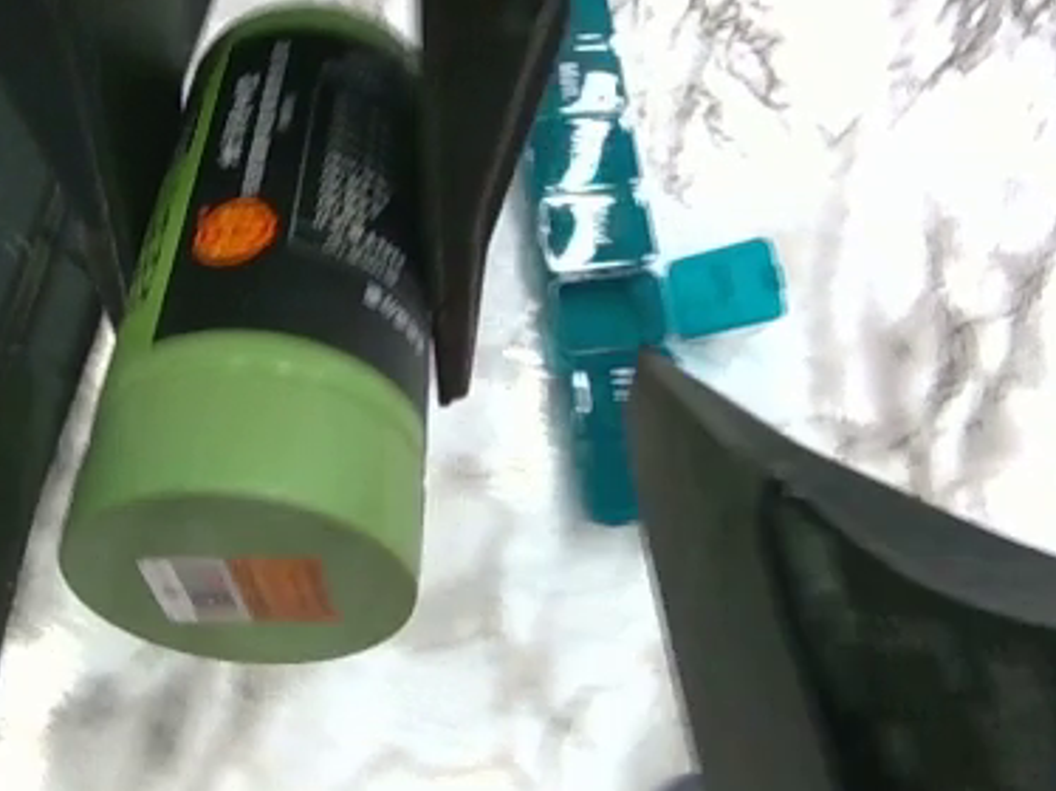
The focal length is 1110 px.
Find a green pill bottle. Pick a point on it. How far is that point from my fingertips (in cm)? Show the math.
Where the fingertips would meet: pixel (329, 395), depth: about 14.9 cm
Green pill bottle: pixel (244, 518), depth: about 13.6 cm
Ahead = object depth - fingertip depth = 13.6 - 14.9 = -1.3 cm
Right of the fingertips: about -1.0 cm
Down from the fingertips: about 1.3 cm
Total distance = sqrt(ahead^2 + right^2 + down^2) = sqrt((-1.3)^2 + (-1.0)^2 + 1.3^2) = 2.1 cm
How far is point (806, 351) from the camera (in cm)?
40.8
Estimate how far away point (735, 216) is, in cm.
42.2
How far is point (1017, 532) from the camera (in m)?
0.391
